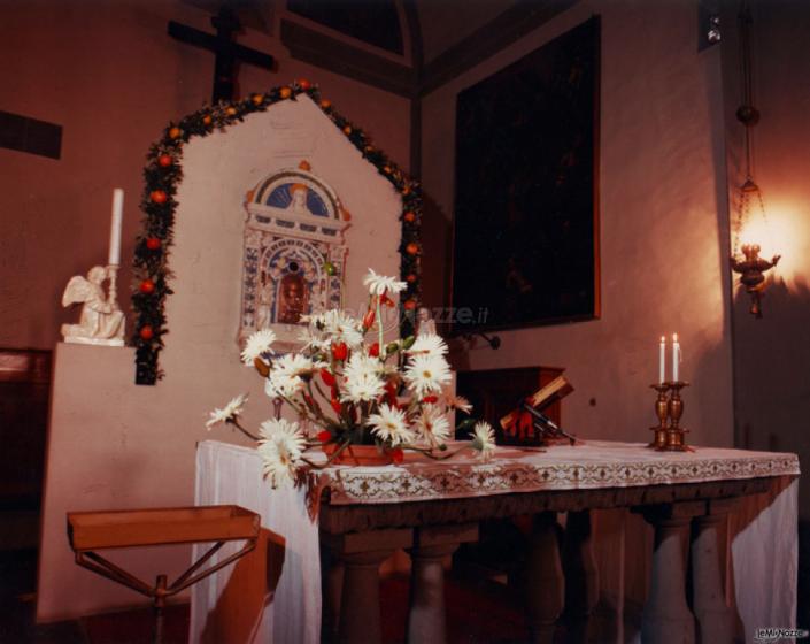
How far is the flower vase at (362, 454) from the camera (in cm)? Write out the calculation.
Endpoints: (324, 453), (393, 456)
True size ≈ 21.1 cm
Size in pixels = sqrt((393 - 324)^2 + (456 - 453)^2) = 69 px
Focal length ≈ 690 px
Depth = focal length * true size / size in pixels = 690 * 21.1 / 69 = 211.0 cm
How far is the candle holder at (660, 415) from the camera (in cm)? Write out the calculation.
Endpoints: (660, 383), (658, 449)
True size ≈ 29.9 cm
Size in pixels = sqrt((660 - 658)^2 + (449 - 383)^2) = 66 px
Depth = focal length * true size / size in pixels = 690 * 29.9 / 66 = 312.6 cm
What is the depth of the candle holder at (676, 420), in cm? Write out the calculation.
Endpoints: (677, 381), (676, 450)
True size ≈ 30.7 cm
Size in pixels = sqrt((677 - 676)^2 + (450 - 381)^2) = 69 px
Depth = focal length * true size / size in pixels = 690 * 30.7 / 69 = 307.0 cm
